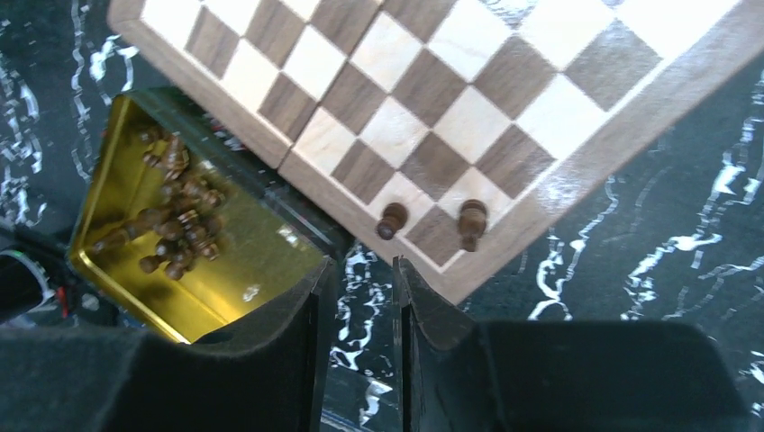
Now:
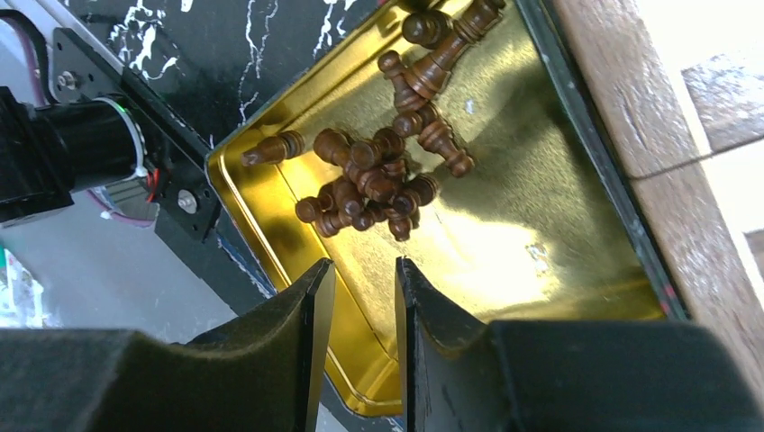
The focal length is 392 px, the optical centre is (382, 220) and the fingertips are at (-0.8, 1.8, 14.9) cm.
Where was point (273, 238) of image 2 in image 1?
[146, 297]
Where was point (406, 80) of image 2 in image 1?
[161, 164]
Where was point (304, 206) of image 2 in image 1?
[145, 264]
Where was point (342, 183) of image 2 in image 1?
[163, 239]
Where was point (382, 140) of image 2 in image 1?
[170, 203]
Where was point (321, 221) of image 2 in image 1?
[167, 271]
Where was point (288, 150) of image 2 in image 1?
[129, 234]
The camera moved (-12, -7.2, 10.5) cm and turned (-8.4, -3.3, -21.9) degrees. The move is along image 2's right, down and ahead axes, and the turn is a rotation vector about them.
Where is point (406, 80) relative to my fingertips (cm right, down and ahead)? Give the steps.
In image 1: (161, 164)
Lens distortion: small
With the camera's turn undone = (161, 164) rotated by (8.4, 3.3, 21.9) degrees = (228, 31)
Shift in x = 228 - 406 = -178 px
Pixels from centre = 228 - 382 = -154 px
Depth = (focal length × move right - pixels from centre × move ahead) / shift = (392 × (-12) - (-154) × 10.5) / (-178) = (-4704 - (-1617)) / (-178) = -3087 / (-178) = 17.3 cm
Right of the camera = (x - centre x) × depth / focal length = (406 - 382) × 17.3 / 392 = 1.1 cm
Down from the camera = (y - centre y) × depth / focal length = (80 - 220) × 17.3 / 392 = -6.2 cm
From the fingertips = (right, down, depth) - fingertips = (1.1, -6.2, 17.3) - (-0.8, 1.8, 14.9) = (1.9, -8.0, 2.4) cm
Is that point where the fingertips would close? no
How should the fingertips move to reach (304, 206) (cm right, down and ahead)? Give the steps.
In image 1: (145, 264)
Lens distortion: small
With the camera's turn undone = (145, 264) rotated by (8.4, 3.3, 21.9) degrees = (183, 122)
Shift in x = 183 - 304 = -121 px
Pixels from centre = 183 - 382 = -199 px
Depth = (focal length × move right - pixels from centre × move ahead) / shift = (392 × (-12) - (-199) × 10.5) / (-121) = (-4704 - (-2089.5)) / (-121) = -2614.5 / (-121) = 21.6 cm
Right of the camera = (x - centre x) × depth / focal length = (304 - 382) × 21.6 / 392 = -4.3 cm
Down from the camera = (y - centre y) × depth / focal length = (206 - 220) × 21.6 / 392 = -0.8 cm
From the fingertips = (right, down, depth) - fingertips = (-4.3, -0.8, 21.6) - (-0.8, 1.8, 14.9) = (-3.5, -2.6, 6.7) cm
Is that point where the fingertips would close? no
